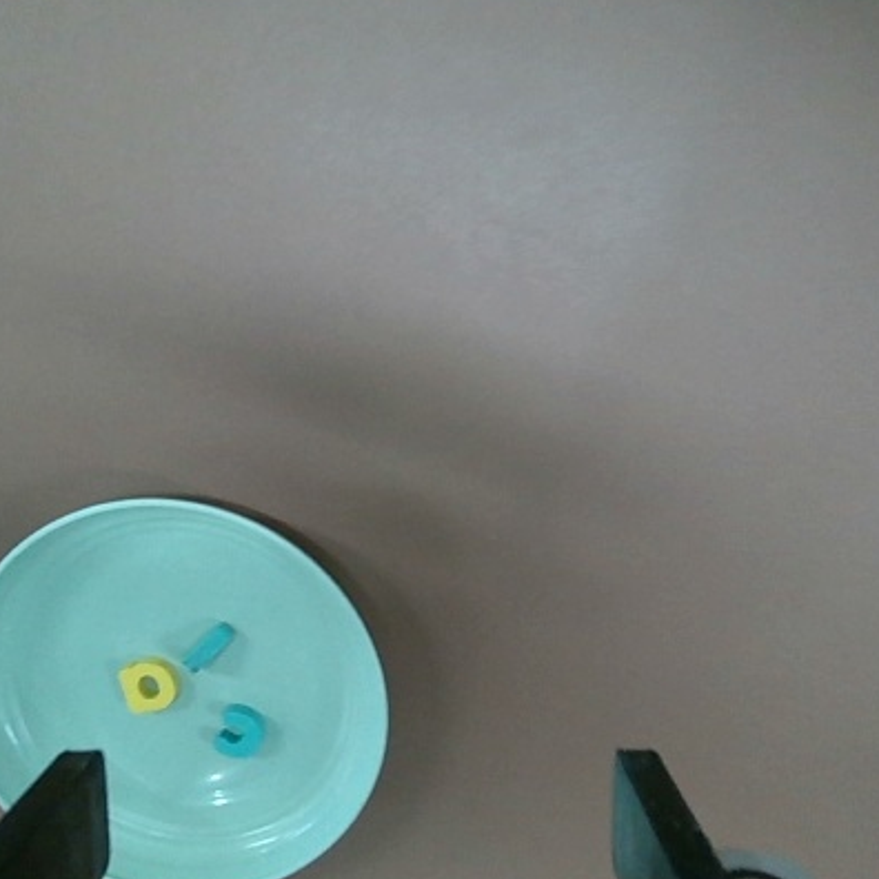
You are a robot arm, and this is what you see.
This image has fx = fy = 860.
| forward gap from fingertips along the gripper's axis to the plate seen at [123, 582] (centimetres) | 23 |
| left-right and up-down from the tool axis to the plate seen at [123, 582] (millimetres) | 127 left / 24 down |
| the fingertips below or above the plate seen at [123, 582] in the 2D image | below |
